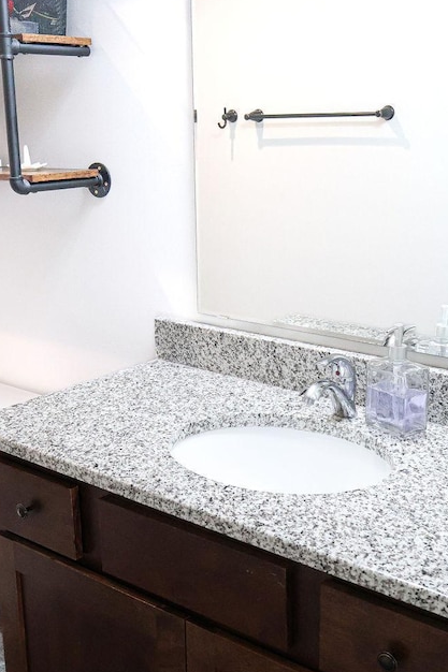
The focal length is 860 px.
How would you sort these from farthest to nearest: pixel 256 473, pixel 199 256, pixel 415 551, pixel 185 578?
pixel 199 256 → pixel 256 473 → pixel 185 578 → pixel 415 551

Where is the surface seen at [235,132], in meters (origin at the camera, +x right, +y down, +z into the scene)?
(0.02, -0.41, 1.76)

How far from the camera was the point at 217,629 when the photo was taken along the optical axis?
1.31m

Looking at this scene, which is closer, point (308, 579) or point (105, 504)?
point (308, 579)

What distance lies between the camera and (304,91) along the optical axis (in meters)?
1.66

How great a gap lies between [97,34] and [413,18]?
0.76m

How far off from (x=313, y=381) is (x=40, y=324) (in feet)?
2.90

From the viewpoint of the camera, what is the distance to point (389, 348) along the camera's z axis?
61.2 inches

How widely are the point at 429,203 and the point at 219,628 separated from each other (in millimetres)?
808

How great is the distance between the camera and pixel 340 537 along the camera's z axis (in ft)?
3.74

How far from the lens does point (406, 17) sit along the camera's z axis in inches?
59.1

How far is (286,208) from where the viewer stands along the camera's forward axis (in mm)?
1735

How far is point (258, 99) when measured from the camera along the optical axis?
172cm

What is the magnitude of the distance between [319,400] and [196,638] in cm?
52

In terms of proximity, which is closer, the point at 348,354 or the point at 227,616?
the point at 227,616

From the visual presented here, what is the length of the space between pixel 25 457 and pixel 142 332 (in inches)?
24.2

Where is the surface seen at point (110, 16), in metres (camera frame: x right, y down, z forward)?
(-0.25, -0.70, 1.90)

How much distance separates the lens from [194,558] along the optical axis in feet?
4.26

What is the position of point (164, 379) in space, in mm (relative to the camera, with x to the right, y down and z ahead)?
(-125, 92, 1836)

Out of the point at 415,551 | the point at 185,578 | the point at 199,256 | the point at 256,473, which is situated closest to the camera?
the point at 415,551

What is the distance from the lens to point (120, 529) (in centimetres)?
140

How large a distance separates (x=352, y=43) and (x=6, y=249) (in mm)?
1135

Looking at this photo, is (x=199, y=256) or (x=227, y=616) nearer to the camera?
(x=227, y=616)
